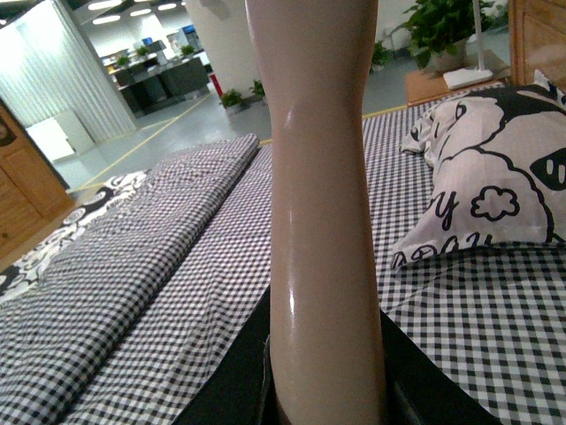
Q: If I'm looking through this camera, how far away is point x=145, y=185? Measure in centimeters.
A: approximately 173.1 cm
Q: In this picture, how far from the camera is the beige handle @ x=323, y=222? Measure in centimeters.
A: approximately 7.8 cm
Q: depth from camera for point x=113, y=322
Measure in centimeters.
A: approximately 85.6 cm
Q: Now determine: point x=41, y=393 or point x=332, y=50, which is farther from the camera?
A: point x=41, y=393
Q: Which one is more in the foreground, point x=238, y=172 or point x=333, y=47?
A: point x=333, y=47
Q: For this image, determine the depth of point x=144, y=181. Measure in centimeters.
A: approximately 180.1 cm
